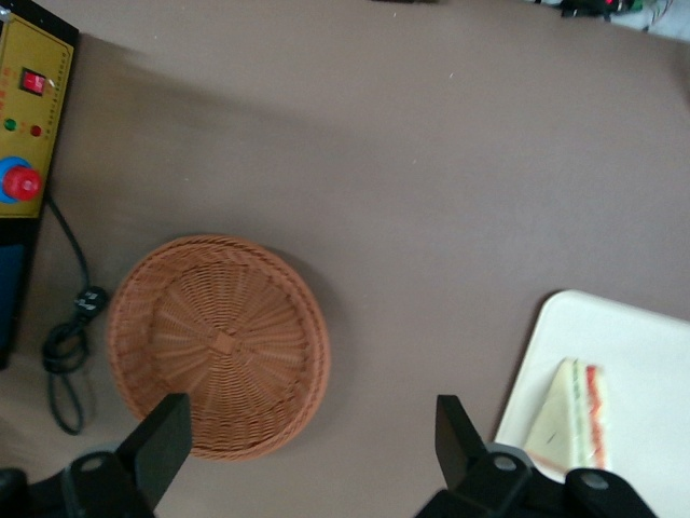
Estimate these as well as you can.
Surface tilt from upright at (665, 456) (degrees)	90
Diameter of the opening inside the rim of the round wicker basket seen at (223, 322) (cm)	27.0
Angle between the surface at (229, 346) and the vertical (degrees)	89
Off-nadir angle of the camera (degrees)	8
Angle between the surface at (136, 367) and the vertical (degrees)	31
